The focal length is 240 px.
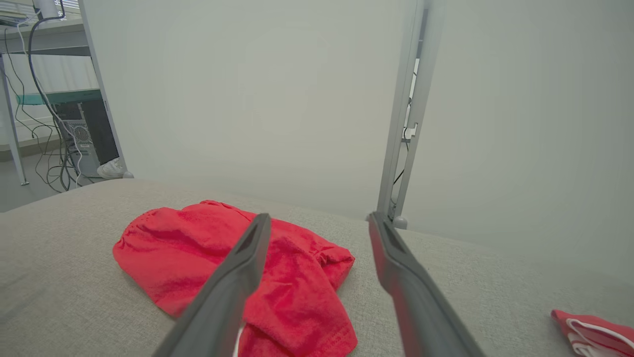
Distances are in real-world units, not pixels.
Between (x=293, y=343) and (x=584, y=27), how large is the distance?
70.9cm

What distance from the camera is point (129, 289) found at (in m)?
0.248

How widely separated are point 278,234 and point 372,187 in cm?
46.5

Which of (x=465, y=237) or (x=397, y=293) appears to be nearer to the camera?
(x=397, y=293)

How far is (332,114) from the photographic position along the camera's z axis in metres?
0.642

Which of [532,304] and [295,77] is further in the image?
[295,77]

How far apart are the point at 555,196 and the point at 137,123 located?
123.1cm

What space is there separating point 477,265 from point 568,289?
0.351 ft

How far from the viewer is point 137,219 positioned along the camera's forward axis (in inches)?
11.49

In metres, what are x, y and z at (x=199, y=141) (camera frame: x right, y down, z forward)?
(-0.381, -0.119, 0.796)

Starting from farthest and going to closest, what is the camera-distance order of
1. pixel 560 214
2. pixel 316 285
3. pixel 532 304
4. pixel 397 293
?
pixel 560 214
pixel 532 304
pixel 316 285
pixel 397 293

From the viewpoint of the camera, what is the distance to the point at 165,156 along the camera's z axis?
2.837 feet

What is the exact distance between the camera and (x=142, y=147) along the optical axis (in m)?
0.881

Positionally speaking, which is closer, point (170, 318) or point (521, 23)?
point (170, 318)

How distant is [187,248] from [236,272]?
0.757ft

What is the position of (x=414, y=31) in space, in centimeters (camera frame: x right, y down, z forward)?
(21.5, -32.1, 53.2)

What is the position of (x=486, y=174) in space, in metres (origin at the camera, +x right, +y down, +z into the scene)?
(0.404, -0.008, 0.577)

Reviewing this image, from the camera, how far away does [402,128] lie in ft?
2.003

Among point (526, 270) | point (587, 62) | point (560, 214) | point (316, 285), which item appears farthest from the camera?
point (560, 214)

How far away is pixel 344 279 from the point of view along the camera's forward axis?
26.4 cm

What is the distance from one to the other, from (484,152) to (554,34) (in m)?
0.259

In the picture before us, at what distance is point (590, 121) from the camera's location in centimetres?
47.3

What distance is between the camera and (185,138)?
80.8cm
